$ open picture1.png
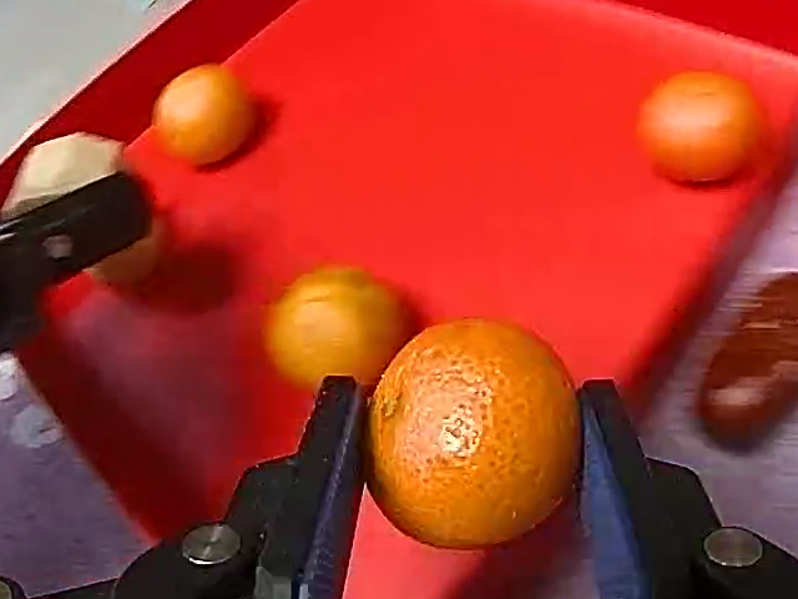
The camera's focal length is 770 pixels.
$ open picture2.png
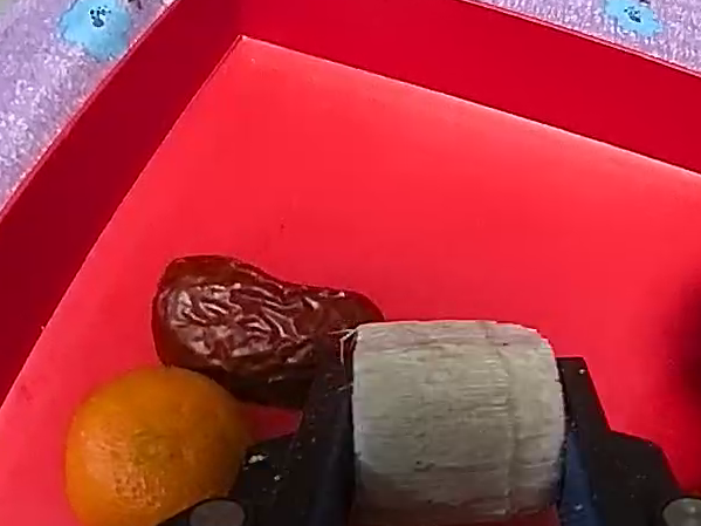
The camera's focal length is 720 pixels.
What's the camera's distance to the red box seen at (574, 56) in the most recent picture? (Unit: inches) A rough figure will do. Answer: 7 inches.
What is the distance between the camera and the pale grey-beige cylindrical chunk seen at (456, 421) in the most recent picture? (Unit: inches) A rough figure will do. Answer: 4 inches.
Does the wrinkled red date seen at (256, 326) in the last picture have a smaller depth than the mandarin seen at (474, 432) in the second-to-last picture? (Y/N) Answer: N.
